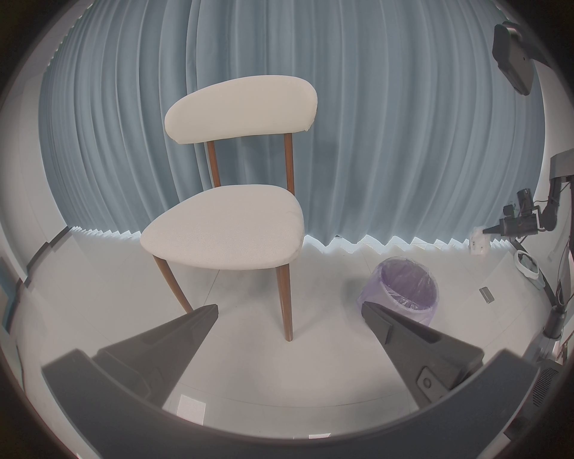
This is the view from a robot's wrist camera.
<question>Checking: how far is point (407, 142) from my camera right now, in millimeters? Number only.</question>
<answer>547</answer>
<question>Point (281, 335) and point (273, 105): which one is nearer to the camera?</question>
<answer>point (273, 105)</answer>
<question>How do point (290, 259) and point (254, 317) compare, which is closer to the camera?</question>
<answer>point (290, 259)</answer>
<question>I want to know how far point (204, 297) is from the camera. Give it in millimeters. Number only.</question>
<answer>628</answer>
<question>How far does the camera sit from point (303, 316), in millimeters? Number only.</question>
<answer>572</answer>
